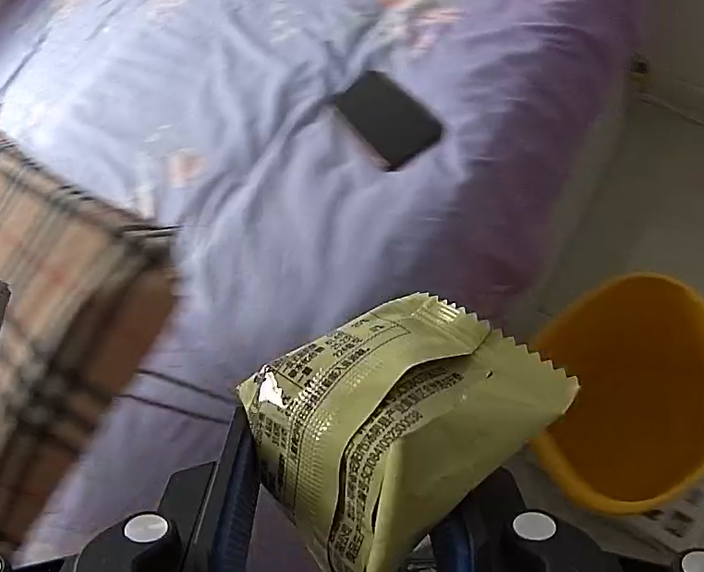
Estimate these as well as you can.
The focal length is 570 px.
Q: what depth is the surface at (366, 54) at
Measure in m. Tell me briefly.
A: 0.665 metres.
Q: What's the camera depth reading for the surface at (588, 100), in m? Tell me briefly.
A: Maybe 0.603 metres.
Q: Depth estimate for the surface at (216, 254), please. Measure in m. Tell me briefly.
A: Approximately 0.590 metres.
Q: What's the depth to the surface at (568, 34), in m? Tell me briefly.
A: 0.561 metres, roughly.
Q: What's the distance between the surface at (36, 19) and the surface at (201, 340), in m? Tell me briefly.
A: Close to 1.451 metres.
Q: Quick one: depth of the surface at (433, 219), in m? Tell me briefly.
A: Its depth is about 0.505 metres.
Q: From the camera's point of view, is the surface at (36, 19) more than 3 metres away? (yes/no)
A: No
